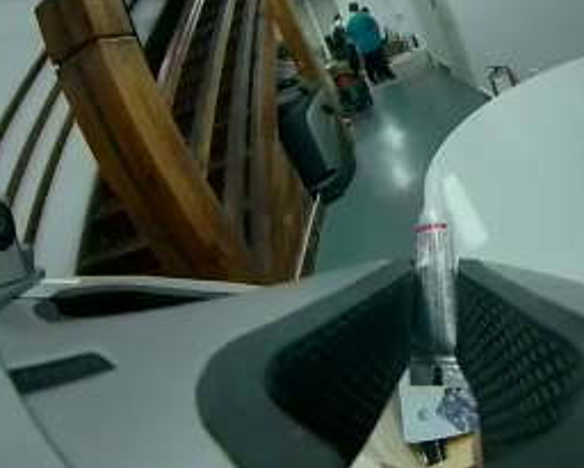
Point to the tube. (434, 259)
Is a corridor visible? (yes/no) yes
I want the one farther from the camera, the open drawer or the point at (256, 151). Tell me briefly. I can't find the open drawer in this picture.
